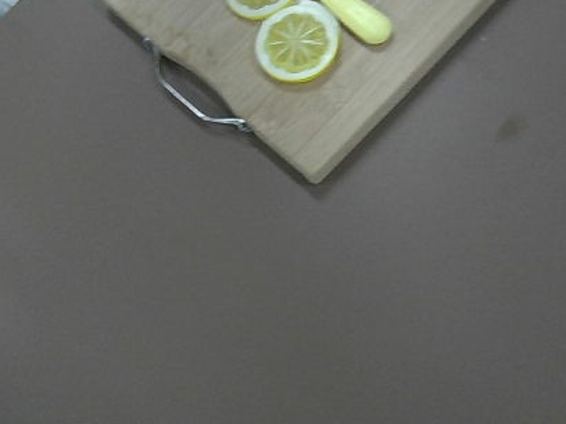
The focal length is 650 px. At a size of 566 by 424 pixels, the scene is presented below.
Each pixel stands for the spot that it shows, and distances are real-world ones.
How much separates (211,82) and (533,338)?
27.5cm

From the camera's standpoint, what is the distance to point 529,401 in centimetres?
36.5

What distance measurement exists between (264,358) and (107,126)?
0.707 feet

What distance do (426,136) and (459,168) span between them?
3.2cm

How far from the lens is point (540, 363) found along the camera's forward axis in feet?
1.21

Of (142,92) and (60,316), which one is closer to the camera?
(60,316)

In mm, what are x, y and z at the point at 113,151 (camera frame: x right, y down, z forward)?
(-126, -45, 487)

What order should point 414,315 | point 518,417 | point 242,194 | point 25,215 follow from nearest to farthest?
point 518,417, point 414,315, point 242,194, point 25,215

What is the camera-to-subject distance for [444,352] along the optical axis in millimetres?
385

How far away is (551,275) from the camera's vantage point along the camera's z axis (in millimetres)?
383

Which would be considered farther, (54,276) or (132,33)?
(132,33)

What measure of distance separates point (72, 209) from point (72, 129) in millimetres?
65

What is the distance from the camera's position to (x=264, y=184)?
44.8 centimetres

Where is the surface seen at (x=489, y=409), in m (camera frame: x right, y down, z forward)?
(0.120, 0.115, 0.369)

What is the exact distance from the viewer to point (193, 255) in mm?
446

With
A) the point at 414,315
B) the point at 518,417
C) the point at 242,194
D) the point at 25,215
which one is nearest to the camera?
the point at 518,417

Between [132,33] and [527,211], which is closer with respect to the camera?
[527,211]

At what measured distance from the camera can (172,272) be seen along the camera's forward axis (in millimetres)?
446

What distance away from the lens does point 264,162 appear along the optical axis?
0.45 meters

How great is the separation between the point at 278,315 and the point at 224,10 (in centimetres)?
22.7

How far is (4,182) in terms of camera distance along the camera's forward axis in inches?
19.76

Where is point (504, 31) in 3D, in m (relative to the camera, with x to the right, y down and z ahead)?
(0.151, -0.124, 0.439)

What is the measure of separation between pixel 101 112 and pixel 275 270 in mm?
190
